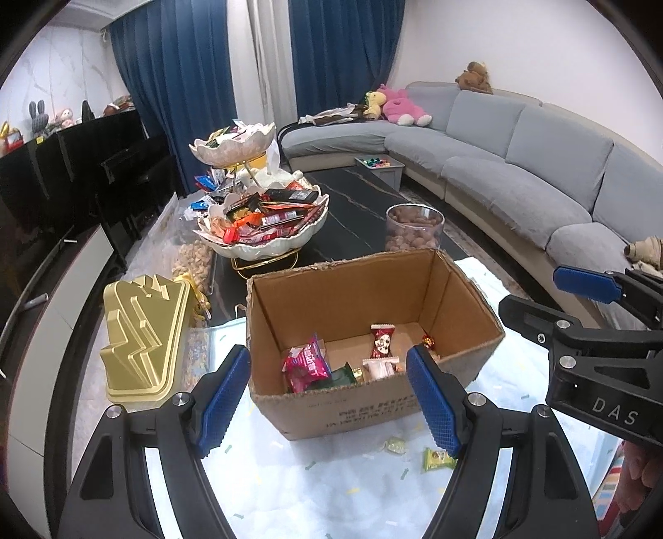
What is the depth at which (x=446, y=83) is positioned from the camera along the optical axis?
164.8cm

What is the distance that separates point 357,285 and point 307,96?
251.3 cm

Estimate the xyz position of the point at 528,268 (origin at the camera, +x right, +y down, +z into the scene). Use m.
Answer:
(0.826, -0.054, 0.816)

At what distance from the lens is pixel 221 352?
379 mm

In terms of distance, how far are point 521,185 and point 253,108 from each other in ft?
7.280

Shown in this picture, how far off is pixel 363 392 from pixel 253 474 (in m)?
0.198

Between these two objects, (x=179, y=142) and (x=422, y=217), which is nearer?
(x=422, y=217)

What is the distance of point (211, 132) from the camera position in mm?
1906

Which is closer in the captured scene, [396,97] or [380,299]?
[380,299]

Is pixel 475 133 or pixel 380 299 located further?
pixel 475 133

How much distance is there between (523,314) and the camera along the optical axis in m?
0.101

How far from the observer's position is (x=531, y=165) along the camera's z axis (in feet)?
3.394

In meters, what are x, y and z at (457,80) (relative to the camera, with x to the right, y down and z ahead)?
(1.085, -1.691, 1.431)

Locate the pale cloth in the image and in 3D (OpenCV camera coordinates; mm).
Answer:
(331, 489), at (4, 241, 223)

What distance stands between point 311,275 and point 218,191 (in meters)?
0.648

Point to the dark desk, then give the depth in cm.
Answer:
[352,199], 75.7 cm

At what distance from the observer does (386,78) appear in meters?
2.028

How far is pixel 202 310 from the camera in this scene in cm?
39.3

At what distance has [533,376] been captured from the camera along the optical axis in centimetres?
28.5
